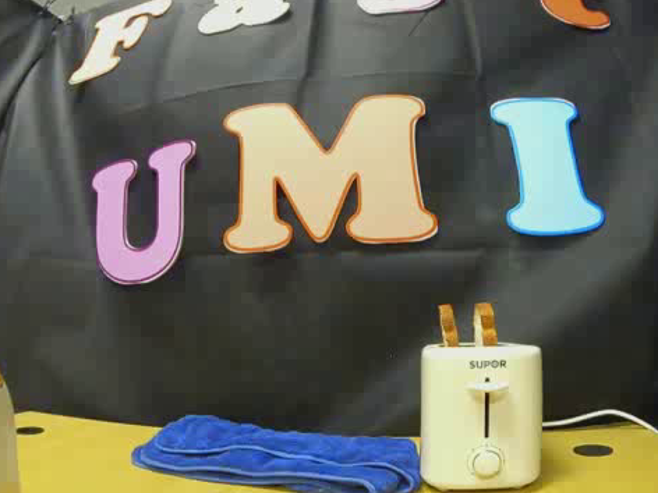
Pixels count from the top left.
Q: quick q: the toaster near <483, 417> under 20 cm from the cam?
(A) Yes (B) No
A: B
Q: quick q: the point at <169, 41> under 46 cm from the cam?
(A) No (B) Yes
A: A
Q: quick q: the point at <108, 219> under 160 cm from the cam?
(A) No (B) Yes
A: B
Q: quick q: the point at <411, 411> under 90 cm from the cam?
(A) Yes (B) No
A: A
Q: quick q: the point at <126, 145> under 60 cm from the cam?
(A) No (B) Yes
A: A
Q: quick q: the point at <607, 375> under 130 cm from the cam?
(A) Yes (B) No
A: A
